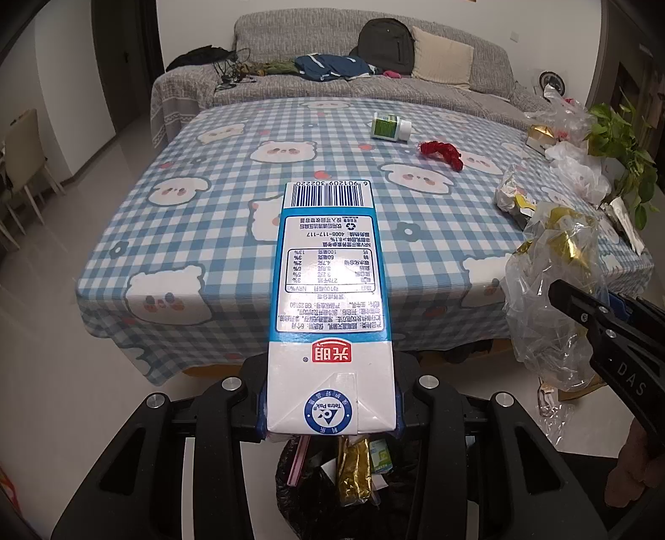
What depth does the camera see point (196, 336) at? Answer in a sentence.
=> Point (196, 336) sits 258mm from the camera.
Point (195, 417) or point (300, 216), which one's closer? Answer in a sentence.
=> Measured from the camera, the closer of point (300, 216) and point (195, 417) is point (195, 417).
From the camera's point of view, which is nearer: point (283, 303) or point (412, 226)? Answer in a sentence.
=> Between point (283, 303) and point (412, 226), the one closer to the camera is point (283, 303).
How far off is point (300, 216) from point (195, 417)? Answer in a sentence.
=> The distance separating point (195, 417) and point (300, 216) is roughly 87mm.
what depth is point (329, 239) at
Answer in a sentence.
=> Point (329, 239) lies at roughly 102mm from the camera.
